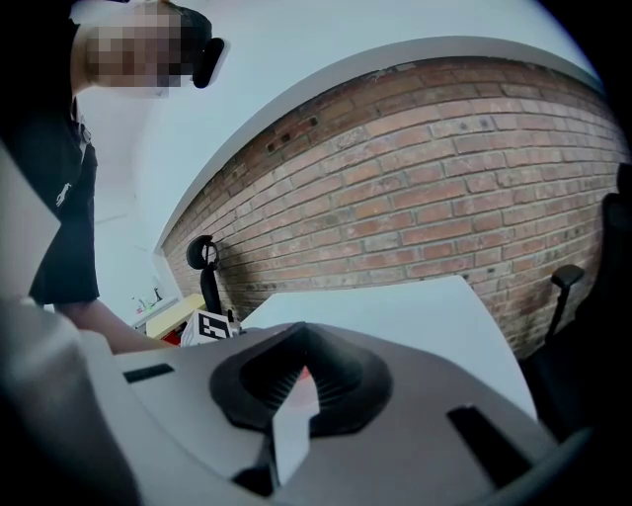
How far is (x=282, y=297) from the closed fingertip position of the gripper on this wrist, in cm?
59.3

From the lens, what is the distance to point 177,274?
1.431 m

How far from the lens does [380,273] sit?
0.482m

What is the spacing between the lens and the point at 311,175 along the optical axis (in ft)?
1.544

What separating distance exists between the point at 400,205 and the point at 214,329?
51.4 cm

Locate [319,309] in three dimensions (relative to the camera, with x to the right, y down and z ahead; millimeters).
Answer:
(12, 201, 494)

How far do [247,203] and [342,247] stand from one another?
1.502 feet

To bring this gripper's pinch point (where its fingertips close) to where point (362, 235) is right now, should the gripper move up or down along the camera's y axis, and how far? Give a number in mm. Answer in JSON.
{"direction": "up", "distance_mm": 104}

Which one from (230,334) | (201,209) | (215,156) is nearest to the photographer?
(230,334)

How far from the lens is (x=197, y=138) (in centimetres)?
45.0

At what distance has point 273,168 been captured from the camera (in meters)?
0.515

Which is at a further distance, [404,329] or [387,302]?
[387,302]

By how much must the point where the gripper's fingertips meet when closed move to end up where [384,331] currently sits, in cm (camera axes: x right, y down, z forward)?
(17.0, 13.8, 20.6)

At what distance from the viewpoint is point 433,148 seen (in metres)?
0.302

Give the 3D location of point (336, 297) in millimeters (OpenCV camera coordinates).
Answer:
(74, 170, 527)

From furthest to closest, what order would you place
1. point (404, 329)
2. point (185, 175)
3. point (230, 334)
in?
point (185, 175) > point (404, 329) > point (230, 334)

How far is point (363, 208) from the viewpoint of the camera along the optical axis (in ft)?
1.444

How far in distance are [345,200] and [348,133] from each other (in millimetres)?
208

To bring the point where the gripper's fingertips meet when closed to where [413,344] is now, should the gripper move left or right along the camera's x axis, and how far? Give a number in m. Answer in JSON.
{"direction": "right", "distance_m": 0.207}

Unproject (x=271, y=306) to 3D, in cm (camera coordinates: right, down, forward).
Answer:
(-19.5, 24.2, 61.4)

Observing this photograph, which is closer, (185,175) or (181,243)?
(185,175)

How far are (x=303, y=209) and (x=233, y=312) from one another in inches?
38.87

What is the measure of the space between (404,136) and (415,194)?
0.553 ft

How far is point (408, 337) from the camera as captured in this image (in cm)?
26.7

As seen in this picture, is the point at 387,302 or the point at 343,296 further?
the point at 343,296

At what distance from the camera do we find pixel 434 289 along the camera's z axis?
1.192ft

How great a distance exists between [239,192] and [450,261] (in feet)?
2.829
